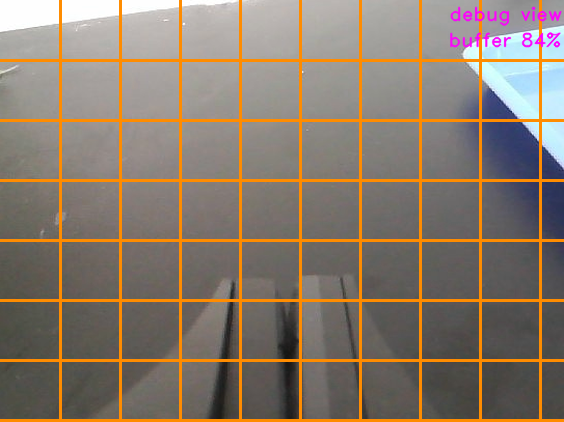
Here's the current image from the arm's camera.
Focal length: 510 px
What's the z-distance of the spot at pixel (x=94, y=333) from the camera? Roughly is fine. around 288mm
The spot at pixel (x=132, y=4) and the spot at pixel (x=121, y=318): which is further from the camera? the spot at pixel (x=132, y=4)
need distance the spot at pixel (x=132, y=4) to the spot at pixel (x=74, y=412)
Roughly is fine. around 648mm
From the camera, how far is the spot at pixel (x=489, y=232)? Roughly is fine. around 303mm
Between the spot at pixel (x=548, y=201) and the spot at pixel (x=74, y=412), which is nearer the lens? the spot at pixel (x=74, y=412)
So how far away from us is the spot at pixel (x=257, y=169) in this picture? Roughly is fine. around 390mm
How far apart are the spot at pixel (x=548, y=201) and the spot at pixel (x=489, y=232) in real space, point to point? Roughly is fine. around 47mm
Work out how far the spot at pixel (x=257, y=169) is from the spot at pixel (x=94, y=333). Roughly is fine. around 165mm
